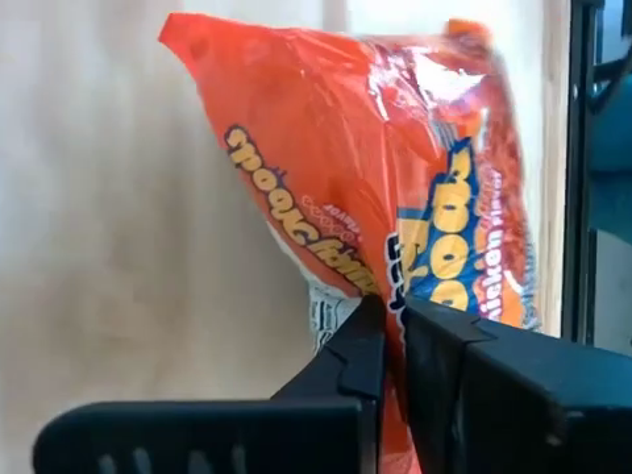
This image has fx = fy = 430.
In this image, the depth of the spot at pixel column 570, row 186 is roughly 0.214 metres.
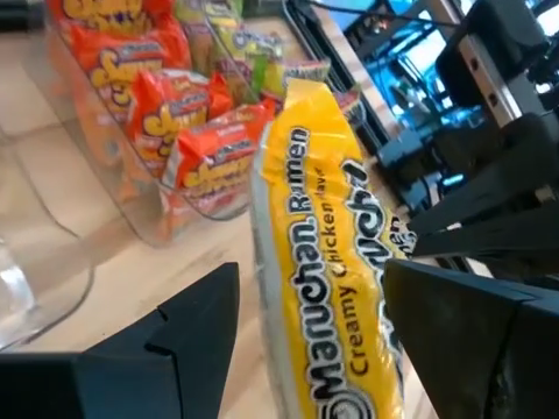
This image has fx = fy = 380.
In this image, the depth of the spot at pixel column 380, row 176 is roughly 0.727 metres.
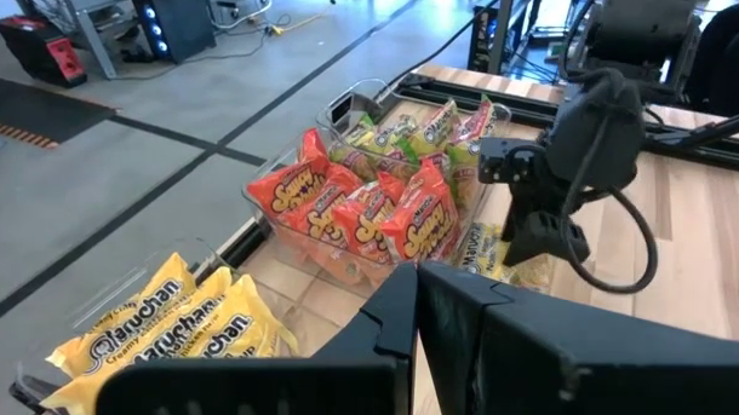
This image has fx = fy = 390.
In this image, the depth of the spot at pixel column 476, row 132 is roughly 0.525 metres.
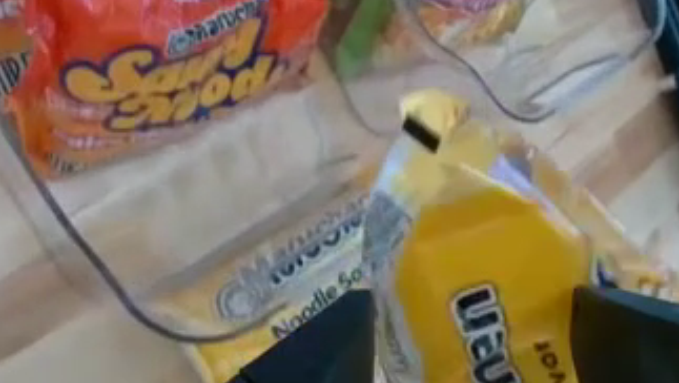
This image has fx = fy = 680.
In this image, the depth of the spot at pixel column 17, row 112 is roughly 0.252 metres.
